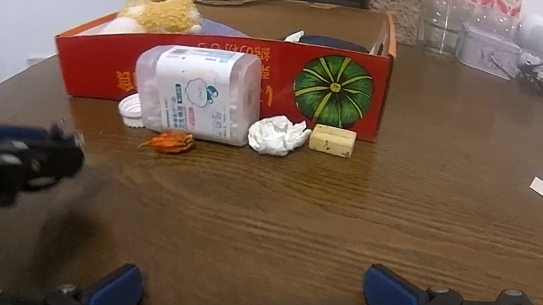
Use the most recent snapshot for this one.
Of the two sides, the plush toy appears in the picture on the left.
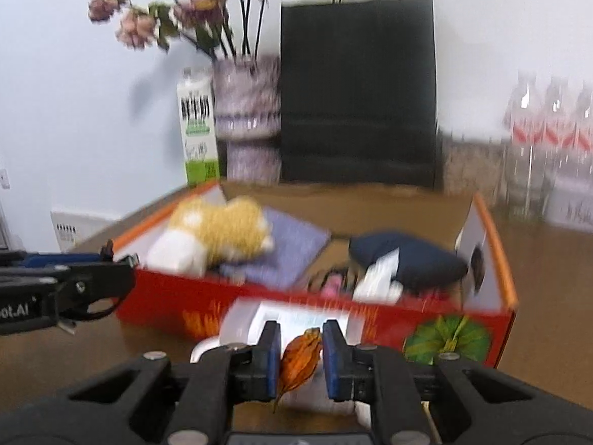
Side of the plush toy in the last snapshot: left.
